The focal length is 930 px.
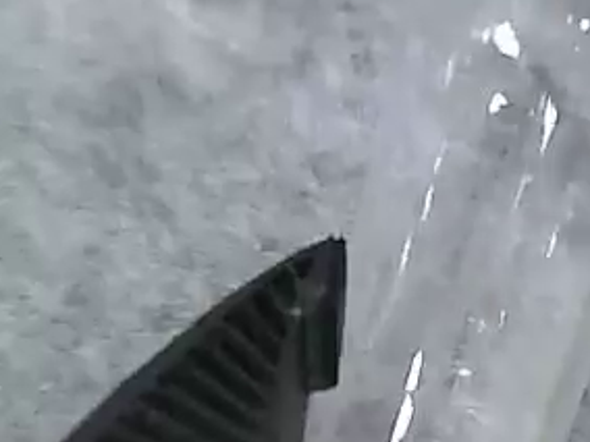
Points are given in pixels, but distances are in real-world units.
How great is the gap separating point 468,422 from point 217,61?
0.09 meters

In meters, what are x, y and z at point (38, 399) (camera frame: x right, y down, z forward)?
(-0.050, 0.035, 0.202)

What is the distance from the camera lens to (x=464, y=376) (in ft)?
0.60

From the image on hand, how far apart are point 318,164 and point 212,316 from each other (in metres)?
0.05

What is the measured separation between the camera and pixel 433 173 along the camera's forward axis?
16.3 cm

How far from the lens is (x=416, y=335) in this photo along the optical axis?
18.1 centimetres

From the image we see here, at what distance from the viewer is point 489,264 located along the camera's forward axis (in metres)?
0.17

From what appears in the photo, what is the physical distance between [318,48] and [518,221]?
0.05m

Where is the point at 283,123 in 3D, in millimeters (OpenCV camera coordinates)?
(-2, -17, 163)

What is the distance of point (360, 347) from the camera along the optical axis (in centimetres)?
18.5

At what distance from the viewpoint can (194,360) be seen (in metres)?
0.11

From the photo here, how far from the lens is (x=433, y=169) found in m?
0.16

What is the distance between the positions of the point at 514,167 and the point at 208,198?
0.06 meters

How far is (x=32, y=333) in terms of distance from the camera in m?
0.19
